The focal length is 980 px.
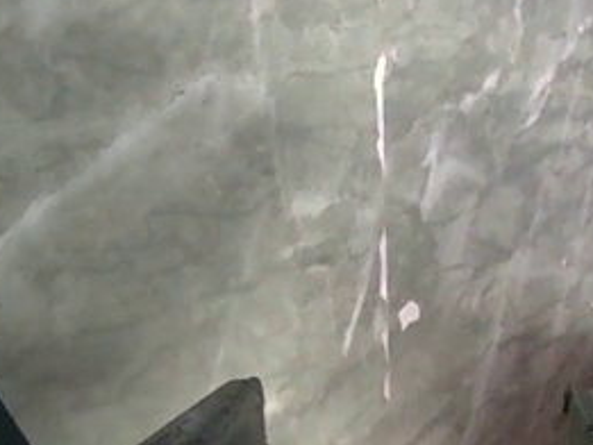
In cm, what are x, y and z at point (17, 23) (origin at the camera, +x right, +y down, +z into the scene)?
(-4.6, -3.3, 17.6)

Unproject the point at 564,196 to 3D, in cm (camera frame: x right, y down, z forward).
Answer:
(8.0, -0.8, 28.3)

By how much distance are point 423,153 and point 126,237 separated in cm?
8.4

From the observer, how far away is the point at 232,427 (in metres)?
0.127

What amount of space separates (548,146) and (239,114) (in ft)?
0.359

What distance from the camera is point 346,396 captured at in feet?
0.757

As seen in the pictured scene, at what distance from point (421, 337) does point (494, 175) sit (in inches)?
1.95

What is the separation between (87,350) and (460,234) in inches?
4.19

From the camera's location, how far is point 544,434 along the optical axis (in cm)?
28.4

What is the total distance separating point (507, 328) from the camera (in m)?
0.270

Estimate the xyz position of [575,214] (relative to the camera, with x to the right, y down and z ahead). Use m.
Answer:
(0.084, -0.003, 0.288)

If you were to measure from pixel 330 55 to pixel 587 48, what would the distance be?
0.104 metres

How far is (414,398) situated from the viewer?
24.6cm

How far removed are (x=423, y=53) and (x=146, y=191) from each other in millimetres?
84

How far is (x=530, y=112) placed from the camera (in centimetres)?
27.0

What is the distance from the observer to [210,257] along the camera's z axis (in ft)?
0.669

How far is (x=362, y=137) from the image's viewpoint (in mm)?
229

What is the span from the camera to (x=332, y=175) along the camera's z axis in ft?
0.735
